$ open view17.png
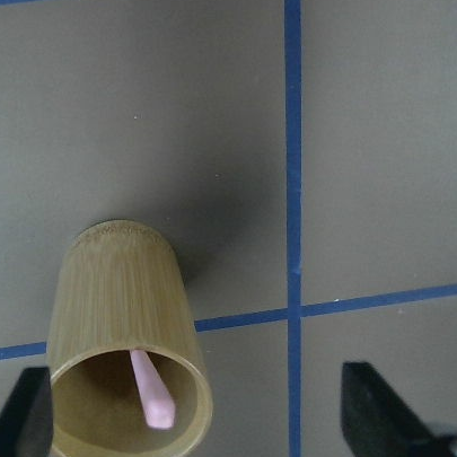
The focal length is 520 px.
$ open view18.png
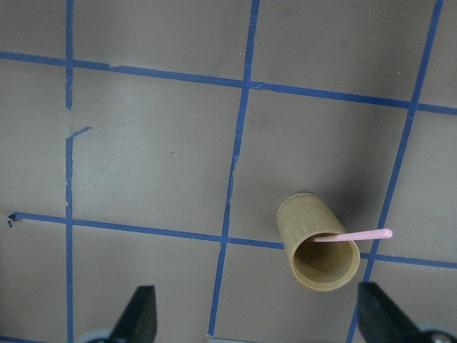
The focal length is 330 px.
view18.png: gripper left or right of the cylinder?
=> left
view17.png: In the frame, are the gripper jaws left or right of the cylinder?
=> right
